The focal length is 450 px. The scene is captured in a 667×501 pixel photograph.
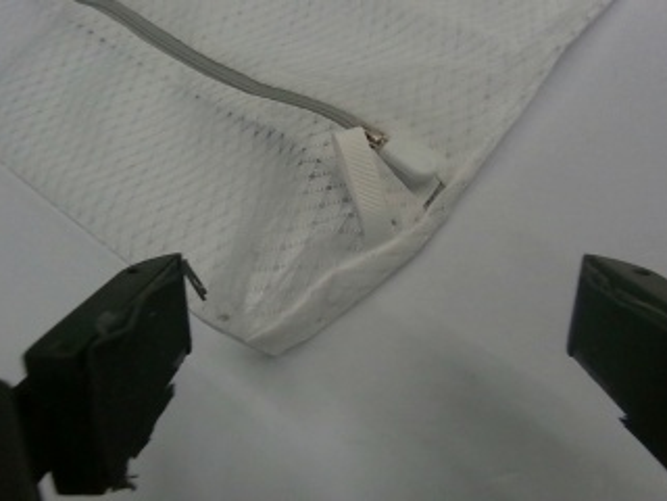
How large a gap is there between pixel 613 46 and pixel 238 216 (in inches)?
6.46

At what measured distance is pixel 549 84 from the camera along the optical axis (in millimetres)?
174

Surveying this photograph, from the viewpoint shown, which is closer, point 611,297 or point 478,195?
point 611,297

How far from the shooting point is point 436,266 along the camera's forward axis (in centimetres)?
14.8

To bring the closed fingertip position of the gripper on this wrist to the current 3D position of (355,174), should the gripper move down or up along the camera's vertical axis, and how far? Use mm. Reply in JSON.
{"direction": "up", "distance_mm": 30}

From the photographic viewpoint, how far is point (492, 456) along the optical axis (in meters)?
0.12

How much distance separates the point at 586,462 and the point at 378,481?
0.188 ft

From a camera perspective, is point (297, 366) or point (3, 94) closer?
point (297, 366)

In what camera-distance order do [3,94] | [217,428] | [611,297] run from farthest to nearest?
[3,94] → [217,428] → [611,297]

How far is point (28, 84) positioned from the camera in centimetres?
20.6

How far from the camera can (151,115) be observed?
18.8 centimetres

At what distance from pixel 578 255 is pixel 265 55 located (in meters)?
0.15

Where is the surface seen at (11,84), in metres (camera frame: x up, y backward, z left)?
(0.076, -0.207, 0.147)

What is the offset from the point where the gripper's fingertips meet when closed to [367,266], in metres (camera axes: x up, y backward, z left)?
(0.002, -0.027, 0.000)

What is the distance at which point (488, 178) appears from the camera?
0.16m

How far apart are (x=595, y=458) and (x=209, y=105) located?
0.18 metres

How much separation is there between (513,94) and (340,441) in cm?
13.8

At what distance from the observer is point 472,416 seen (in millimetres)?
130

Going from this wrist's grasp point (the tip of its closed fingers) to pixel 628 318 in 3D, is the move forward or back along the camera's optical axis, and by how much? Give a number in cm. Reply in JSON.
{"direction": "back", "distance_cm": 3.6}

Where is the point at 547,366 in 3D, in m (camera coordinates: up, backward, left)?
(-0.034, -0.133, -0.063)

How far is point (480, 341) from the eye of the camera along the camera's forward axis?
0.14 metres

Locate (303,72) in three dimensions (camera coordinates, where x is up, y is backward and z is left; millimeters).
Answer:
(74, -189, 13)

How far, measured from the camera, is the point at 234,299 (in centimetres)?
14.2

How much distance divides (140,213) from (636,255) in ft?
0.56

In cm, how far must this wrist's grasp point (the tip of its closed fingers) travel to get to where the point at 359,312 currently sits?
3.4

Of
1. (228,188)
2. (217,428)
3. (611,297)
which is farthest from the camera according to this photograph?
(228,188)

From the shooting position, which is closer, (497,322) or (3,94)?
(497,322)
